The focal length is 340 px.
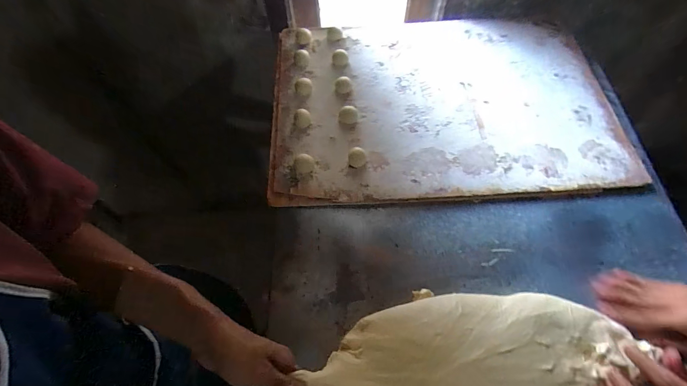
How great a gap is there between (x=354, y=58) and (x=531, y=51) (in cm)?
35.8

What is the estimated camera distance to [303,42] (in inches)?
28.76

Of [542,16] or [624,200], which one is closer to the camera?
[624,200]

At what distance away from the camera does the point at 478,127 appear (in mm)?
609

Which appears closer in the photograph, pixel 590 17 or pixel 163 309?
pixel 163 309

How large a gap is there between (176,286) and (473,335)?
0.351 m

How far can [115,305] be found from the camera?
13.70 inches

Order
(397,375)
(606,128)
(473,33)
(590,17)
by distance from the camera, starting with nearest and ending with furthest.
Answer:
1. (397,375)
2. (606,128)
3. (473,33)
4. (590,17)

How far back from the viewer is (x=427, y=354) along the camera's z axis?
41.9cm

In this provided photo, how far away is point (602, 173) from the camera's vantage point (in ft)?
1.838

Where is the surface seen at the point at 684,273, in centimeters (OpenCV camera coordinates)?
(48.7, 11.6, 49.0)

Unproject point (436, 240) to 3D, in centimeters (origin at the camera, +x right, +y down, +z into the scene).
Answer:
(14.2, 7.3, 52.3)

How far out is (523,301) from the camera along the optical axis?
0.454 metres

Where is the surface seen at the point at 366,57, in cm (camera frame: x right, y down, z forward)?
(4.8, -27.6, 69.5)

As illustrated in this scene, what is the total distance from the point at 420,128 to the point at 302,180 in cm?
22.9

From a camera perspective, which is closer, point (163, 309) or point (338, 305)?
point (163, 309)

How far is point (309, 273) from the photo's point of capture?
0.508 meters

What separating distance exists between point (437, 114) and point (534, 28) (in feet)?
1.028

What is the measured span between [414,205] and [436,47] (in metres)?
0.369

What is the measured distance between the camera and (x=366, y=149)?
1.909ft

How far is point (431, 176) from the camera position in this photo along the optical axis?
0.563 metres

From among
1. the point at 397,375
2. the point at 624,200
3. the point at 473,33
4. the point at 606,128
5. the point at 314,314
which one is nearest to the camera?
the point at 397,375

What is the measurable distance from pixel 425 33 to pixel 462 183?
1.206ft
